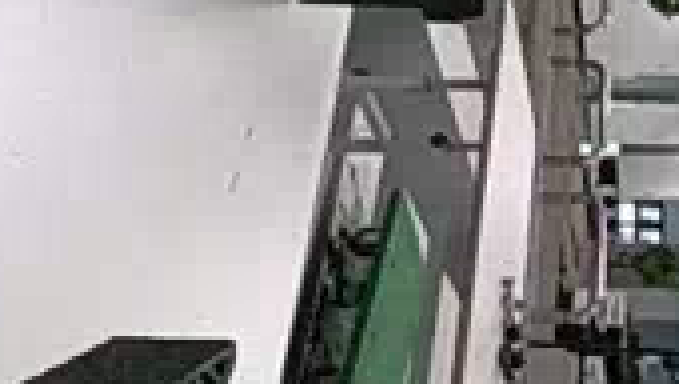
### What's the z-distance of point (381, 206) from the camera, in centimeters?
approx. 357 cm

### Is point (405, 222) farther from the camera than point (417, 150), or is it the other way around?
point (417, 150)

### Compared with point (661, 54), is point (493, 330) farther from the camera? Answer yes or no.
no

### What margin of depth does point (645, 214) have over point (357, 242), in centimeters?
approx. 737 cm

